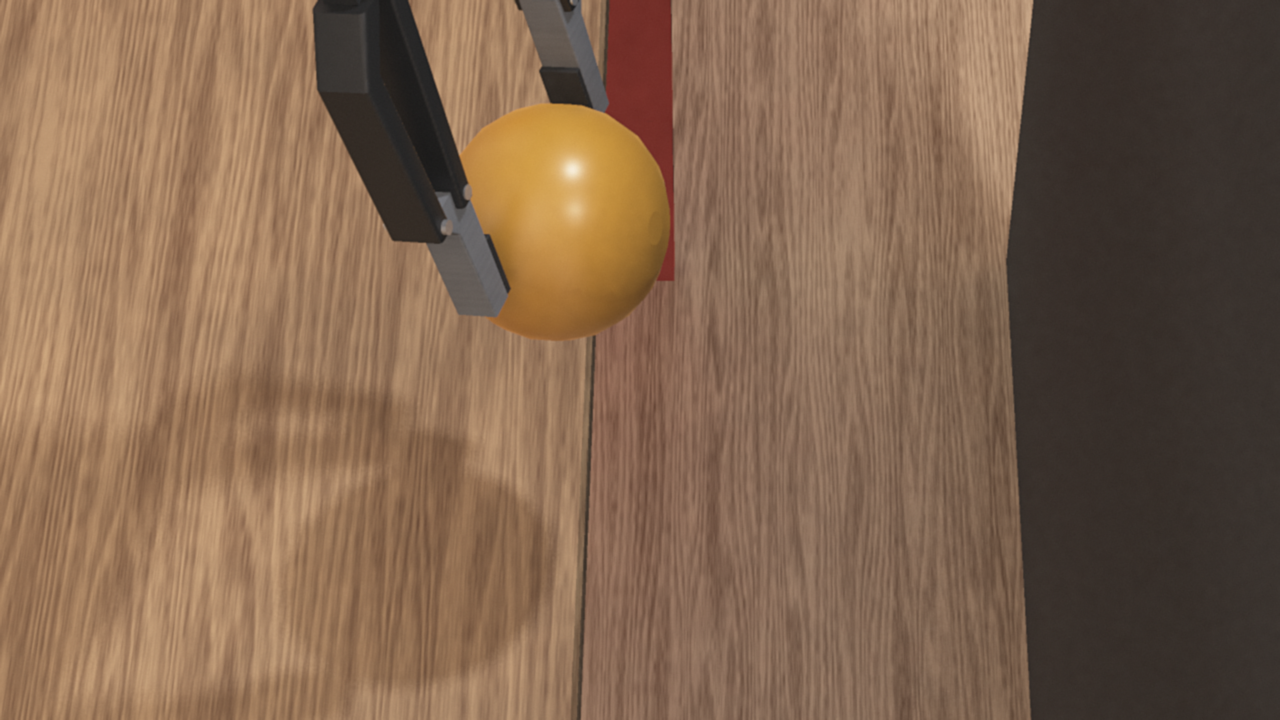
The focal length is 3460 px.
Input: More than 500 mm between the camera and the point at (554, 463)?
a) No b) Yes
Output: b
Input: More than 600 mm between the camera and the point at (585, 298)?
a) Yes b) No
Output: a
Input: More than 610 mm between the camera and the point at (1208, 171)?
a) No b) Yes
Output: b
